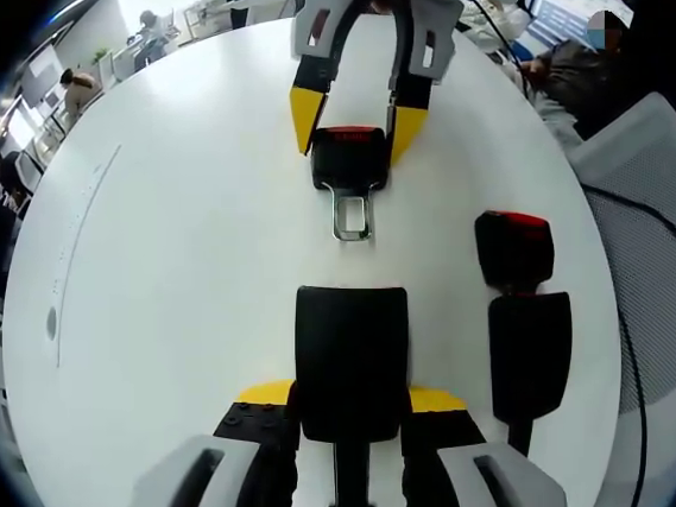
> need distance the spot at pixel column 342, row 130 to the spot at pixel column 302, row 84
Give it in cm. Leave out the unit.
4.3
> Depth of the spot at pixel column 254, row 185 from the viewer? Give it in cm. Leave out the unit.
16.7
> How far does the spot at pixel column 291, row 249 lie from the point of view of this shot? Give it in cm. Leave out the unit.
14.8
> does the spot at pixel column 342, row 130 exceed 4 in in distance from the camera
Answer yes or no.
Yes
